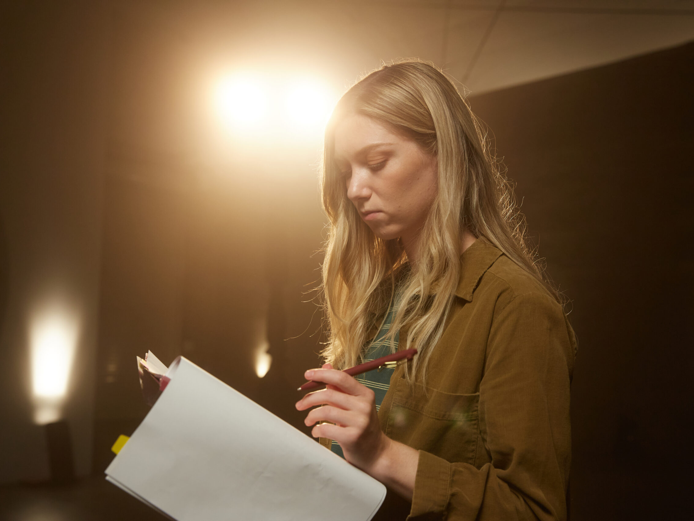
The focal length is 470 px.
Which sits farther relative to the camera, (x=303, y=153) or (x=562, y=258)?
(x=303, y=153)

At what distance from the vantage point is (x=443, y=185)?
0.78m

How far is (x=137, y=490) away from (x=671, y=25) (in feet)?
7.19

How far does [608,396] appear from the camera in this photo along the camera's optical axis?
167cm

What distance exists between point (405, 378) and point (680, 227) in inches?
57.4

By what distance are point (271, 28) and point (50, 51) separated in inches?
38.3

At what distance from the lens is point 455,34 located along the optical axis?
203 centimetres

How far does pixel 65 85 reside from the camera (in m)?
2.09

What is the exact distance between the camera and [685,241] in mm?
1622

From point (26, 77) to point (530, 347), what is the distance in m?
2.36

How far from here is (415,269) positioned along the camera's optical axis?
87 cm

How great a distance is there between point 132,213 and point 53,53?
0.79 metres

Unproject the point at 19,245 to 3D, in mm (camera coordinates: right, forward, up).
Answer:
(-1374, 1983, 63)

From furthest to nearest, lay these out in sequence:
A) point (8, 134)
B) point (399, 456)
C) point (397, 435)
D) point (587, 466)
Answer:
point (8, 134)
point (587, 466)
point (397, 435)
point (399, 456)

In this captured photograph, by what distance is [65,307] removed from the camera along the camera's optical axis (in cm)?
200

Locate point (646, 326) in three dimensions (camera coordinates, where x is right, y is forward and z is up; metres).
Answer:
(1.06, 1.64, -0.23)

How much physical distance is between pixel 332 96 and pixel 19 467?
6.67ft

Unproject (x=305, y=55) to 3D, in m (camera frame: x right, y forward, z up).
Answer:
(-0.19, 2.11, 0.93)

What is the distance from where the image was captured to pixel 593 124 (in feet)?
5.82

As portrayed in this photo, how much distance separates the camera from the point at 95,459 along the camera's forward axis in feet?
6.46

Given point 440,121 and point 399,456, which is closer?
point 399,456

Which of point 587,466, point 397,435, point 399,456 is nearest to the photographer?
point 399,456

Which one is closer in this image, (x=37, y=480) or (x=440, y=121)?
(x=440, y=121)
